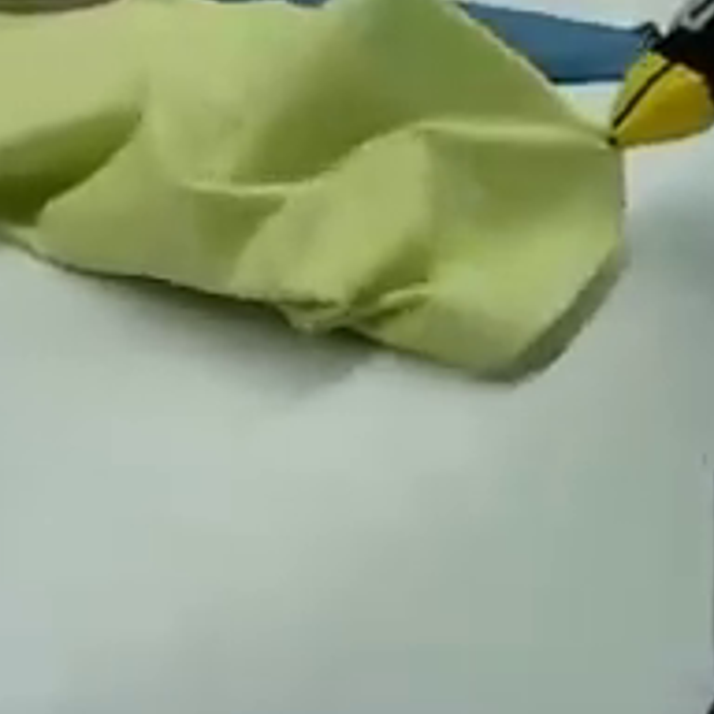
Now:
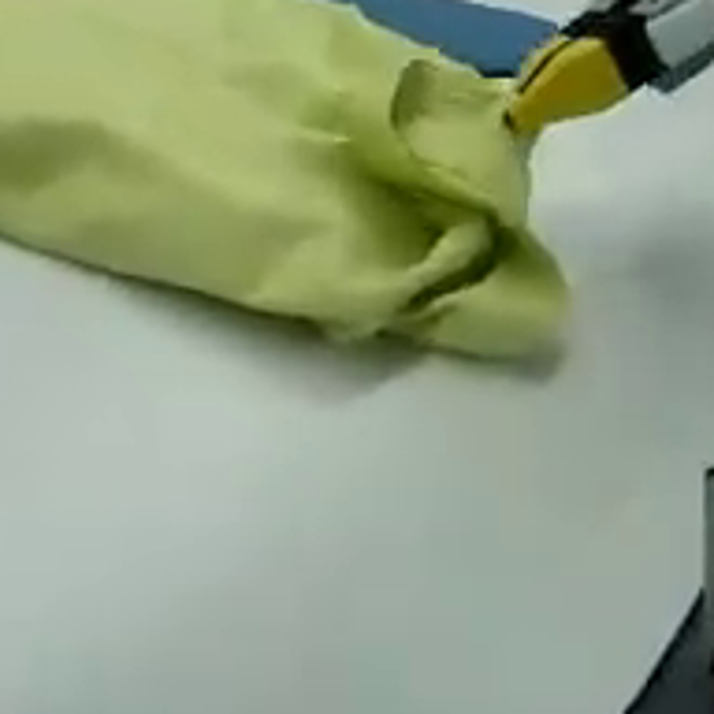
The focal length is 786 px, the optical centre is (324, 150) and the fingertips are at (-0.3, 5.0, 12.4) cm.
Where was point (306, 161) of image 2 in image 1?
[342, 178]
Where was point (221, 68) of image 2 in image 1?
[250, 90]
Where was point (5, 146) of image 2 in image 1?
[34, 181]
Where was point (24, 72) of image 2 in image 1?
[51, 104]
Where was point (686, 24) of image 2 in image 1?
out of view
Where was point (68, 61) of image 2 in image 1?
[96, 91]
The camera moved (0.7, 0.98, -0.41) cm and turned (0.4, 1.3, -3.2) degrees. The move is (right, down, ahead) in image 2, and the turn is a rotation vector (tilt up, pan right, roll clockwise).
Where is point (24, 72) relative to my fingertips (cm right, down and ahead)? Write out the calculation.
Same point in image 1: (51, 104)
Lens distortion: too large to triangulate
Depth by eye ≈ 31.4 cm
Right of the camera ≈ -12.7 cm
Down from the camera ≈ -3.3 cm
Offset = (right, down, depth) - fingertips = (-12.7, -3.3, 31.4) - (-0.3, 5.0, 12.4) = (-12.4, -8.3, 19.0) cm
Is that point where the fingertips would close? no
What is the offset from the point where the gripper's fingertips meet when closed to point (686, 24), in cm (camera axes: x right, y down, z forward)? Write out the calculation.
Same point in image 1: out of view, so can't triangulate
Depth by eye ≈ 29.1 cm
Right of the camera ≈ 14.6 cm
Down from the camera ≈ -5.1 cm
Offset = (right, down, depth) - fingertips = (14.6, -5.1, 29.1) - (-0.3, 5.0, 12.4) = (14.9, -10.1, 16.7) cm
Is that point where the fingertips would close? no
